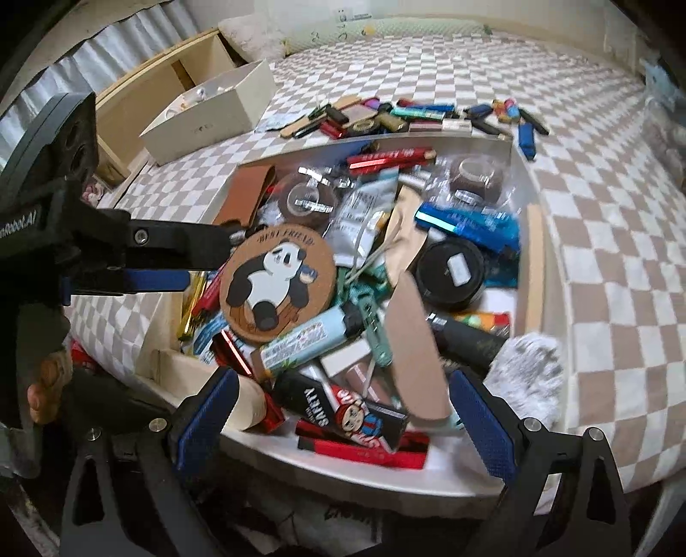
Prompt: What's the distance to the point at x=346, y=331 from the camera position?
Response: It's roughly 158 mm from the lens.

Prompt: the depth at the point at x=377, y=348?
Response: The point at x=377, y=348 sits about 150 mm away.

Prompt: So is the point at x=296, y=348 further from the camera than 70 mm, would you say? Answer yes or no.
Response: yes

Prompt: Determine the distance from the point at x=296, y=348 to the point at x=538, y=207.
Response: Best guess: 193 mm.

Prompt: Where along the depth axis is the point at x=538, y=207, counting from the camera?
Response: Depth: 143 mm.

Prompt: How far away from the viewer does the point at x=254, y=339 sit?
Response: 178 mm from the camera.

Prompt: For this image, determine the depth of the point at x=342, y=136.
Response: It's 337 mm away.

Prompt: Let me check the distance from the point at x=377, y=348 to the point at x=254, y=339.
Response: Straight line: 88 mm.

